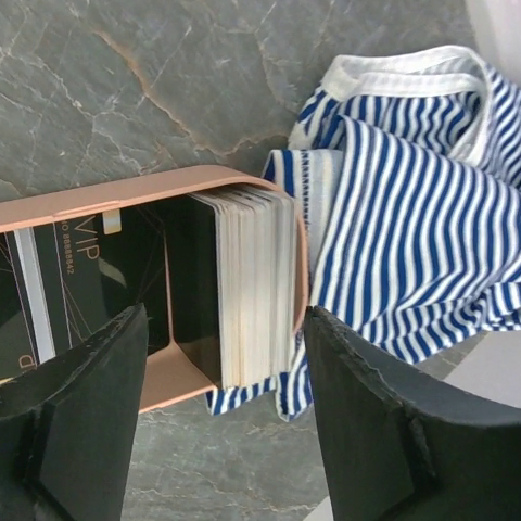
Sweeping your eyes across from the left edge, would the blue-white striped cloth at 419,167 be seen before or after the midpoint?
A. after B. before
A
Taking x to grow rightward, would the offset dx = x_object - x_centre for the blue-white striped cloth at 419,167 be positive or negative?
A. negative B. positive
B
